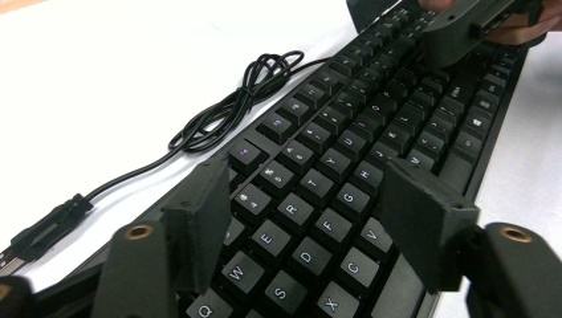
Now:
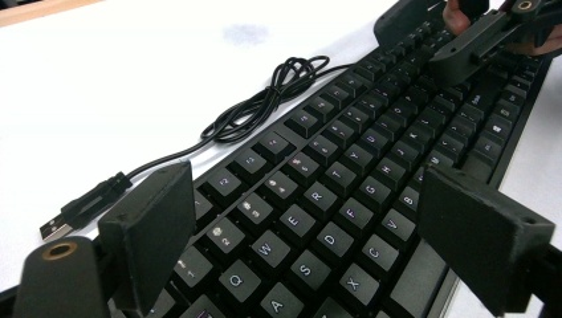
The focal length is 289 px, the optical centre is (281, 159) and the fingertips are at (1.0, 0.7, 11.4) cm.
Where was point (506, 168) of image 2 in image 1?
[488, 164]
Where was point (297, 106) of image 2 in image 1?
[270, 109]
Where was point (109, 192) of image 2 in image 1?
[65, 218]
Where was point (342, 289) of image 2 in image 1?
[321, 311]
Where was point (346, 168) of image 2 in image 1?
[323, 176]
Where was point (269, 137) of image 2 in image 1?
[240, 146]
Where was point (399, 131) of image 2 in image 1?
[378, 131]
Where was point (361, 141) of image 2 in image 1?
[337, 144]
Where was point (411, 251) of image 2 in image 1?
[392, 262]
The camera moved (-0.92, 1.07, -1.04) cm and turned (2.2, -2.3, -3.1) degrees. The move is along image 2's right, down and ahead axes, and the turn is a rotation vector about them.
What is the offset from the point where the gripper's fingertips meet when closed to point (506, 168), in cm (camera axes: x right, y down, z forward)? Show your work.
Match in image 1: (488, 164)
Lens distortion: small
With the camera's turn undone = (488, 164) rotated by (-2.2, 2.3, 3.1) degrees = (506, 187)
Parallax in y = 187 - 168 = 19 px
Pixels from centre = 187 - 159 = 28 px
Depth = (focal length * move down - pixels from centre * move ahead) / parallax = (289 * 1.07 - 28 * (-1.04)) / 19 = (309.23 - (-29.12)) / 19 = 338.35 / 19 = 17.8 cm
Right of the camera: about 14.1 cm
Down from the camera: about 0.6 cm
From the fingertips = (right, down, depth) - fingertips = (14.1, 0.6, 17.8) - (1.0, 0.7, 11.4) = (13.1, -0.1, 6.4) cm
Is that point where the fingertips would close? no
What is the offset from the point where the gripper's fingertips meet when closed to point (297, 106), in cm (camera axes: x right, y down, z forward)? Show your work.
Match in image 1: (270, 109)
Lens distortion: small
With the camera's turn undone = (270, 109) rotated by (-2.2, 2.3, 3.1) degrees = (284, 120)
Parallax in y = 120 - 106 = 14 px
Pixels from centre = 120 - 159 = -39 px
Depth = (focal length * move down - pixels from centre * move ahead) / parallax = (289 * 1.07 - (-39) * (-1.04)) / 14 = (309.23 - 40.56) / 14 = 268.67 / 14 = 19.2 cm
Right of the camera = (x - centre x) * depth / focal length = (297 - 281) * 19.2 / 289 = 1.1 cm
Down from the camera = (y - centre y) * depth / focal length = (106 - 159) * 19.2 / 289 = -3.5 cm
From the fingertips = (right, down, depth) - fingertips = (1.1, -3.5, 19.2) - (1.0, 0.7, 11.4) = (0.1, -4.2, 7.8) cm
Is that point where the fingertips would close? no
